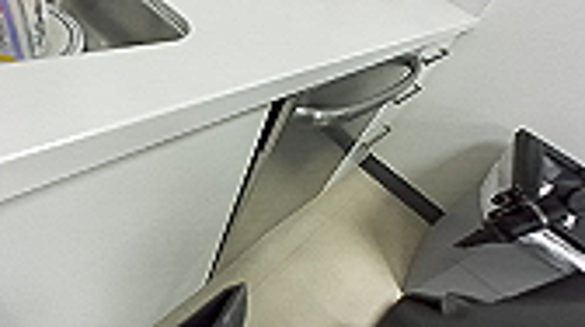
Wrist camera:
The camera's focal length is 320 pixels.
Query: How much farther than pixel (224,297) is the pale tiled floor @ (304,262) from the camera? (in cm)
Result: The offset in depth of the pale tiled floor @ (304,262) relative to pixel (224,297) is 116cm.
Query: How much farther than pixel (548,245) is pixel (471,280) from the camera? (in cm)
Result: The offset in depth of pixel (471,280) relative to pixel (548,245) is 24cm.
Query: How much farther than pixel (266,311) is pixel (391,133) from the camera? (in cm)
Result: The offset in depth of pixel (391,133) relative to pixel (266,311) is 51cm.
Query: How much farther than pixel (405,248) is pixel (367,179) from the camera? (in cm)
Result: The offset in depth of pixel (367,179) relative to pixel (405,248) is 27cm.
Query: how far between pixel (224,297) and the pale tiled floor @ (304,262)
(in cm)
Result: Measured point to point, pixel (224,297) and the pale tiled floor @ (304,262) are 121cm apart.
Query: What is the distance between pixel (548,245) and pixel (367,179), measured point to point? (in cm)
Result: A straight line from pixel (548,245) to pixel (367,179) would be 98cm long.
